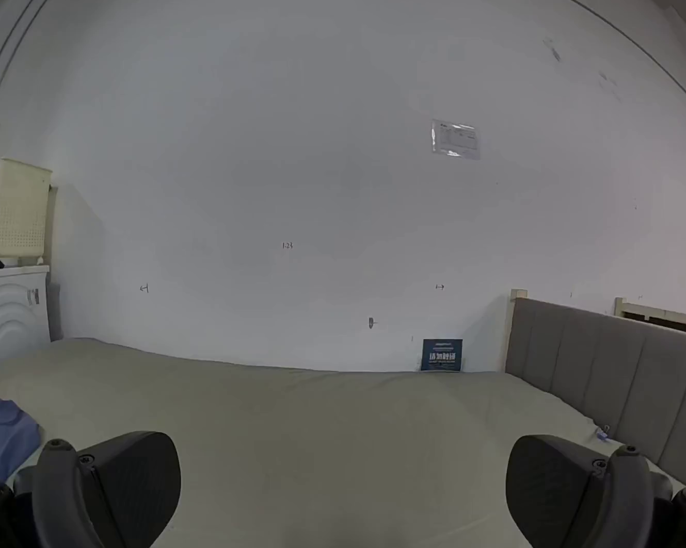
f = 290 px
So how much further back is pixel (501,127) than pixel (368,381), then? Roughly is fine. 0.17 m
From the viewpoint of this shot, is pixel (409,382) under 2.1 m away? yes
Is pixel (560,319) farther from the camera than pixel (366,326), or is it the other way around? pixel (366,326)
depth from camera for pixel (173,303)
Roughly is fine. 1.09 m
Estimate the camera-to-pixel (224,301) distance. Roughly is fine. 1.10 m
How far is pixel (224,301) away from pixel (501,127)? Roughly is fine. 1.44 m
